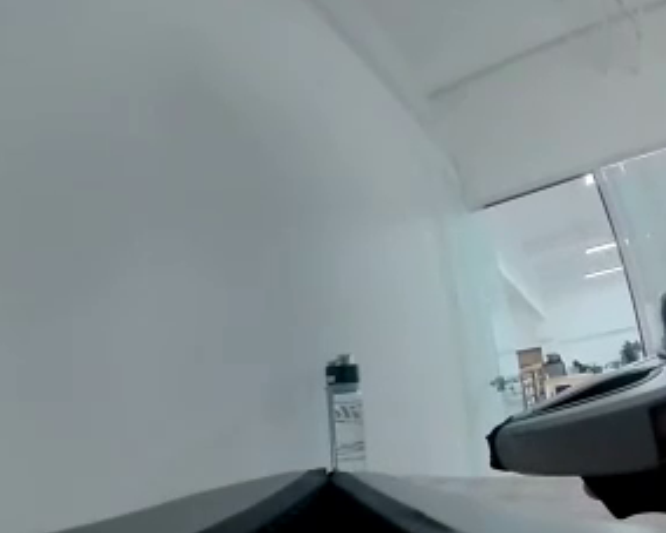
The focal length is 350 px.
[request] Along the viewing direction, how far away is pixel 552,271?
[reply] 261.5 centimetres.
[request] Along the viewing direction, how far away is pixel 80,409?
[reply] 38.7 centimetres.
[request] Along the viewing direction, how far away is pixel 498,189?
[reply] 260.5 centimetres.
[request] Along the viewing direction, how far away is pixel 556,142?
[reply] 238.0 centimetres.
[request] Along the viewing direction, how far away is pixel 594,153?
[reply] 223.3 centimetres.
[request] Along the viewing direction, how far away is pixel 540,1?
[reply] 204.5 centimetres.
